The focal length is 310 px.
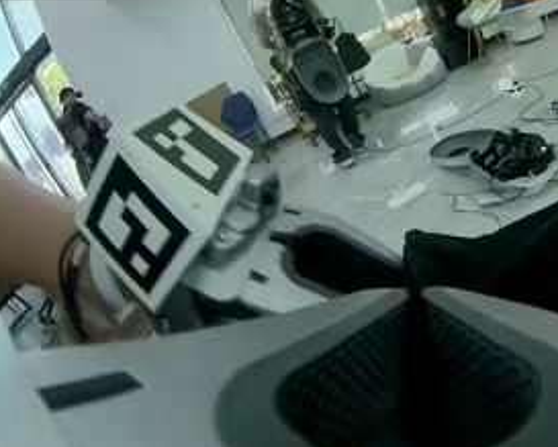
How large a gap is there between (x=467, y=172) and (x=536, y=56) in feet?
5.784

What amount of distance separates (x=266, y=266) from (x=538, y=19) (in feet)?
12.341

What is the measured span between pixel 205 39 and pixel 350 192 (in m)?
2.840

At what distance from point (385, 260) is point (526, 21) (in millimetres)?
3592

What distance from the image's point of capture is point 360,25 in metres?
3.176

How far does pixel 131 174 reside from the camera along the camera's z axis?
15.1cm

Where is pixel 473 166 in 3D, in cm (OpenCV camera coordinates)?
(92.2, -24.8, 127.6)

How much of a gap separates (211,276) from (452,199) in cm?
149.8

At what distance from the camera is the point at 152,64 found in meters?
3.776

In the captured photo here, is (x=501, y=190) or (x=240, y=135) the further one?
(x=240, y=135)

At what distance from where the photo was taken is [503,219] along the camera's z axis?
3.482 ft

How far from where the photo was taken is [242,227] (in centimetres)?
18.8

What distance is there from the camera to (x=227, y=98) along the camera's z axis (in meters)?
3.684

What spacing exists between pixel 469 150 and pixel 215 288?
1.670 meters

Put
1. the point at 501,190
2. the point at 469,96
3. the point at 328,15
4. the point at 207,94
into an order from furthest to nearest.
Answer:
the point at 207,94
the point at 328,15
the point at 469,96
the point at 501,190

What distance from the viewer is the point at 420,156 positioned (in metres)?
1.857

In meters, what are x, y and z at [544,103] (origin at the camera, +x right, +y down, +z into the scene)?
(1.638, -0.712, 1.339)

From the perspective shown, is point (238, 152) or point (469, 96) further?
point (469, 96)

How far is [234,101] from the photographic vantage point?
364.7 centimetres

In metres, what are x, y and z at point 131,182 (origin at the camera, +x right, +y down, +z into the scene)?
(-0.069, -0.016, 0.152)

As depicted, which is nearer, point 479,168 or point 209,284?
point 209,284

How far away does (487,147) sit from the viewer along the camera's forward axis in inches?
49.76

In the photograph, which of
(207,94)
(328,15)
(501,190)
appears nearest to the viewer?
(501,190)
